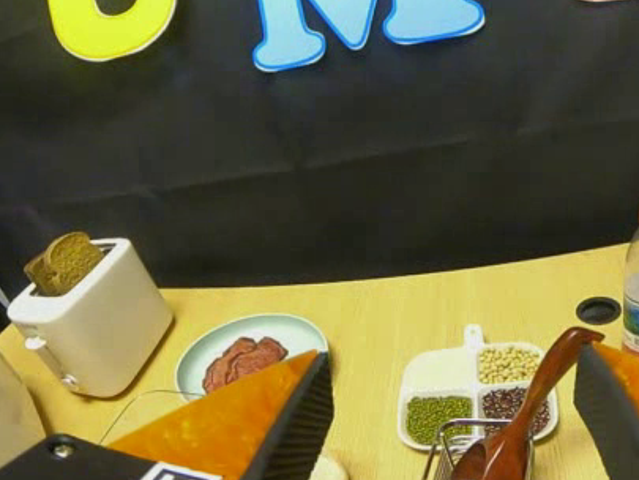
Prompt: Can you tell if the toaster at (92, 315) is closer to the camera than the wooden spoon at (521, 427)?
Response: Nope.

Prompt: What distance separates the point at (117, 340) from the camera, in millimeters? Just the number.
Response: 635

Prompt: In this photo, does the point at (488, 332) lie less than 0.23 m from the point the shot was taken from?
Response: Nope.

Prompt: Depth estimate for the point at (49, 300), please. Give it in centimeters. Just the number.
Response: 57.1

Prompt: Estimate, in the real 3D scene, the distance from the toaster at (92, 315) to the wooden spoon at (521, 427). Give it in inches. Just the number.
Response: 20.0

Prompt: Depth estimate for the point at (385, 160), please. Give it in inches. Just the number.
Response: 29.9

